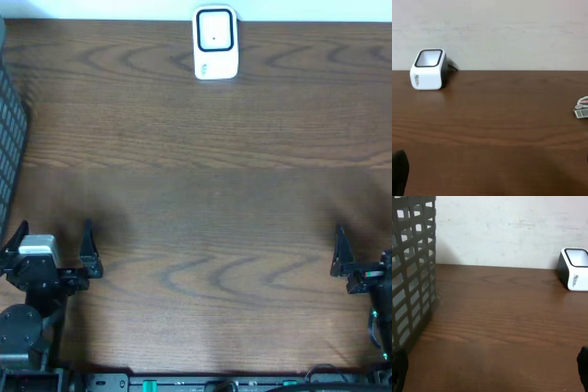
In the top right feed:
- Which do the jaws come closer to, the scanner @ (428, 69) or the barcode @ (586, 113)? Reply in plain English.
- In the comparison of the scanner @ (428, 69) and the barcode @ (586, 113), the gripper's nearest is the barcode.
